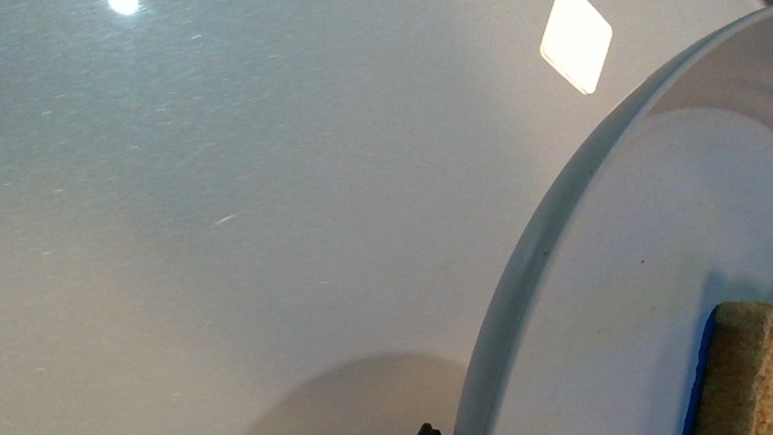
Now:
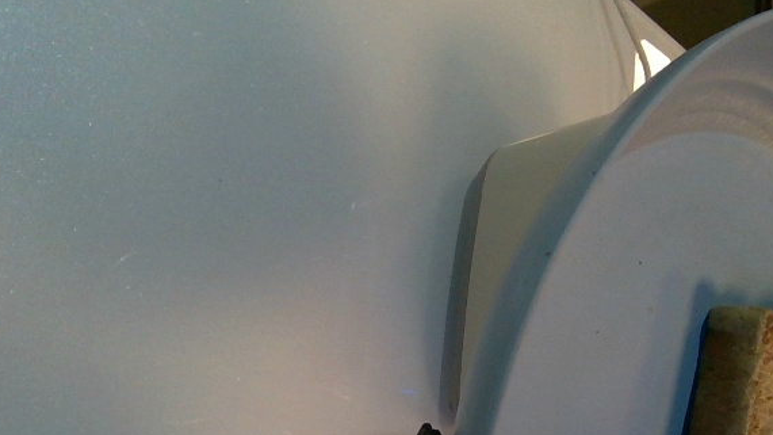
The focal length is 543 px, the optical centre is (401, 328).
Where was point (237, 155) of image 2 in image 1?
hidden
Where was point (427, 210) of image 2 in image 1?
hidden
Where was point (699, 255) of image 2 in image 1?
moved
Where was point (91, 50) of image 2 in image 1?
hidden
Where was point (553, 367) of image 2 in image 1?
moved
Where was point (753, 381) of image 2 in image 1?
moved
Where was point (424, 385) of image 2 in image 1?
out of view
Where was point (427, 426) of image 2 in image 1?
on the gripper
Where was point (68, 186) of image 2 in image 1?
hidden
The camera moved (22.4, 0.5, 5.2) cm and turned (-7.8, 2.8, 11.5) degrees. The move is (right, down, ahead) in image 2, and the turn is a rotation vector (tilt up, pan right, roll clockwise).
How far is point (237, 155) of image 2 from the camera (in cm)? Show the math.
Same point in image 1: hidden, so can't triangulate
Depth ≈ 33.5 cm
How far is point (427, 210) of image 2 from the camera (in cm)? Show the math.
Same point in image 1: hidden, so can't triangulate
Depth ≈ 41.7 cm
